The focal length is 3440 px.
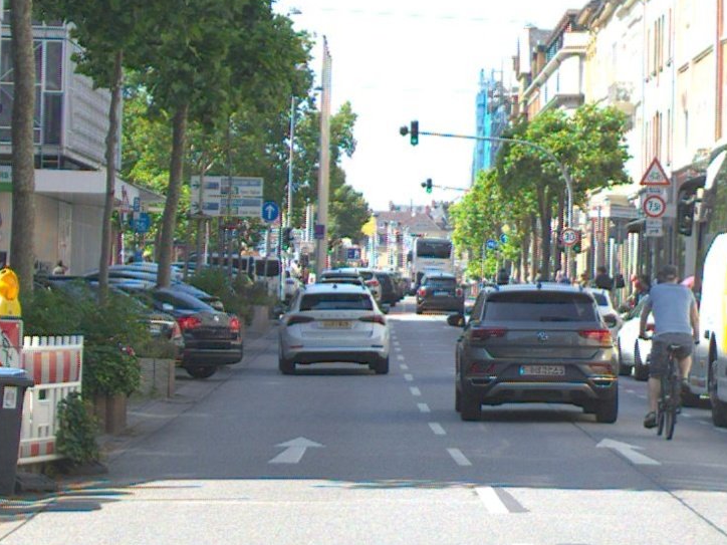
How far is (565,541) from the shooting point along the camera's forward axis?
20.2m

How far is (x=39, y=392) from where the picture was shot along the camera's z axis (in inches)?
993

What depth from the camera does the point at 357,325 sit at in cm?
5541

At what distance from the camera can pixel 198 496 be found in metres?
24.3
